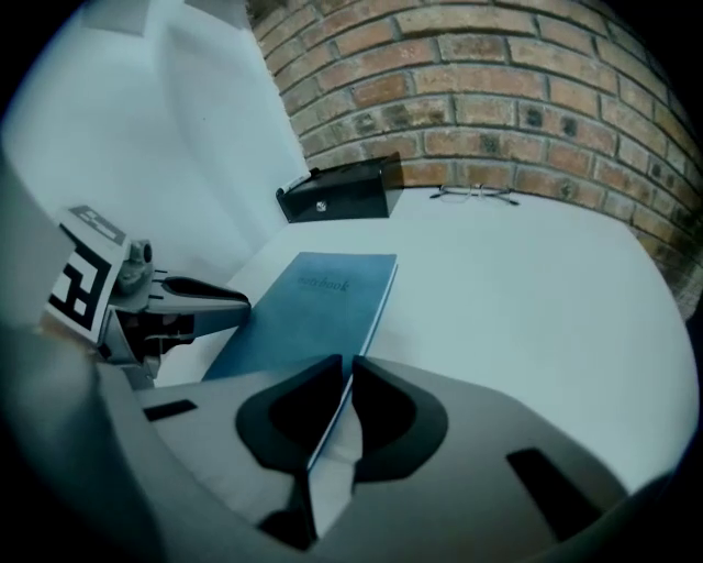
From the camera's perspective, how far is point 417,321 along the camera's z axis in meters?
0.13

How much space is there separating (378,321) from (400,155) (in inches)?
13.18

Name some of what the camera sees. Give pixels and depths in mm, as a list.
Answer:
- notebook (320, 304): 163 mm

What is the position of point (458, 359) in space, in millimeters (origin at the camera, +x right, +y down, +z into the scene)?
(79, 60, 102)

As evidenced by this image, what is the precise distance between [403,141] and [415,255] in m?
0.26

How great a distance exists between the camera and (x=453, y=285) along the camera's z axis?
0.475ft

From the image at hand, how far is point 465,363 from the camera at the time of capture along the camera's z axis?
3.86 inches

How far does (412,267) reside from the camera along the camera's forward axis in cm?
17.4

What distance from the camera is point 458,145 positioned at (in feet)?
0.74

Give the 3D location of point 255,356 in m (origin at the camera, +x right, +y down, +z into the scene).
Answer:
(-0.091, 0.077, 0.138)

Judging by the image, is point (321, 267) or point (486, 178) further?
point (486, 178)

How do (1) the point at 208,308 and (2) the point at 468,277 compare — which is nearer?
(1) the point at 208,308

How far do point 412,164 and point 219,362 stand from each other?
0.45 m

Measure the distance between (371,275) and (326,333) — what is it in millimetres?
72

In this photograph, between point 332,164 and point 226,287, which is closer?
point 226,287

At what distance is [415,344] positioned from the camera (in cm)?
12.0

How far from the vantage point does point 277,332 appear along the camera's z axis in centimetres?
15.1

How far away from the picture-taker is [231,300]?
14.7 centimetres
